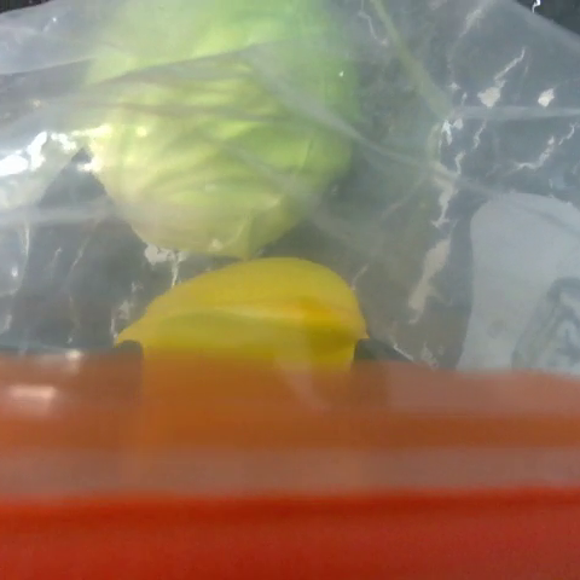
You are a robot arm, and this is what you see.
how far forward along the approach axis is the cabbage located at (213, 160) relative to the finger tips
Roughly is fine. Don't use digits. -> nine centimetres
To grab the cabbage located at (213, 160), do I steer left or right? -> left
